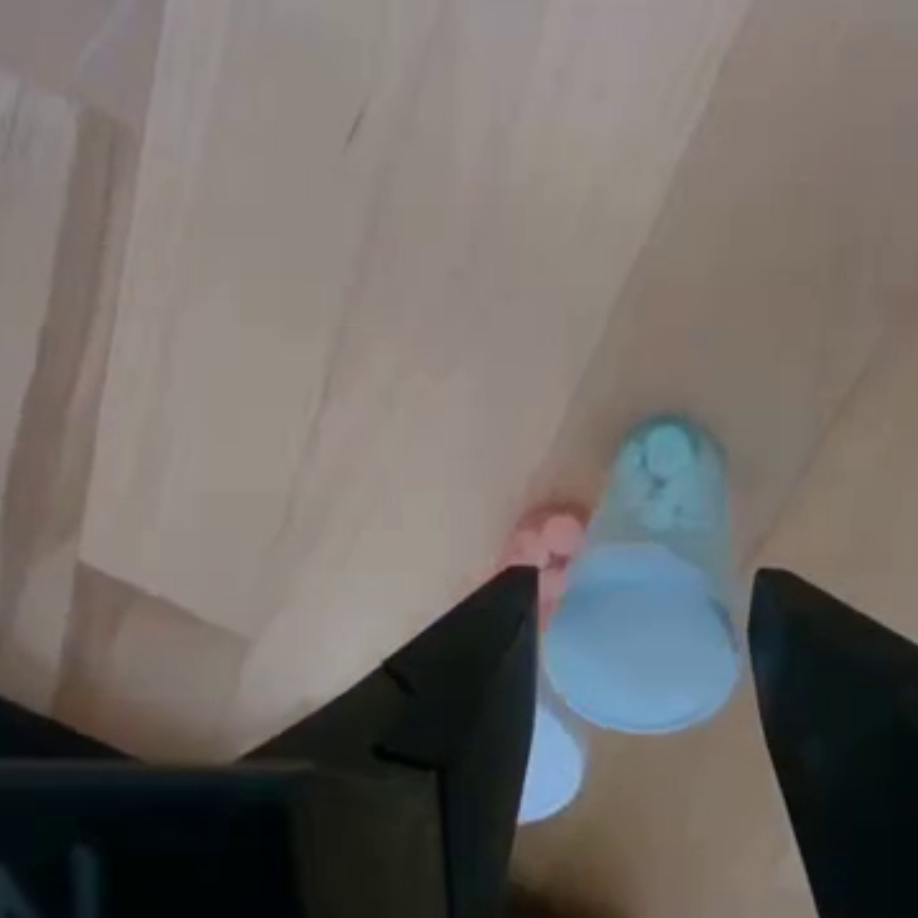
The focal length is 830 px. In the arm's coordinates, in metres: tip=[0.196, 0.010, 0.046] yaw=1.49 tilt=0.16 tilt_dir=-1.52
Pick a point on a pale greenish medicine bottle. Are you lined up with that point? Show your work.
Pale greenish medicine bottle: at (641, 600)
Going straight down, the gripper lands at: (650, 611)
Gap right in the picture ≈ -0.001 m
Gap up in the picture ≈ 0.003 m
Picture right, in the arm's axes = (cos(yaw), sin(yaw)) = (cos(1.49), sin(1.49)) = (0.081, 0.997)
Picture up, in the arm's axes = (-sin(yaw), cos(yaw)) = (-0.997, 0.081)
Move = gap right × picture right + gap up × picture up = -0.001 × (0.081, 0.997) + 0.003 × (-0.997, 0.081) = (-0.003, -0.001) m
New position = tip + move = (0.196, 0.010) + (-0.003, -0.001) = (0.193, 0.009) m
Distance to move = √((-0.003)² + (-0.001)²) = 0.003 m
Lined up (within 0.02 m)? 0.003 < 0.02, so yes
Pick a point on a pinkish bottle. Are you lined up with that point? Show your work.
Pinkish bottle: at (546, 541)
Going straight down, the gripper lands at: (650, 611)
Gap right in the picture ≈ -0.026 m
Gap up in the picture ≈ -0.019 m, ignoring height (the point only appears above the landing spot because of the viewpoint)
Picture right, in the arm's axes = (cos(yaw), sin(yaw)) = (cos(1.49), sin(1.49)) = (0.081, 0.997)
Picture up, in the arm's axes = (-sin(yaw), cos(yaw)) = (-0.997, 0.081)
Move = gap right × picture right + gap up × picture up = -0.026 × (0.081, 0.997) + (-0.019) × (-0.997, 0.081) = (0.017, -0.027) m
New position = tip + move = (0.196, 0.010) + (0.017, -0.027) = (0.213, -0.017) m
Distance to move = √(0.017² + (-0.027)²) = 0.032 m
Lined up (within 0.02 m)? 0.032 ≥ 0.02, so no
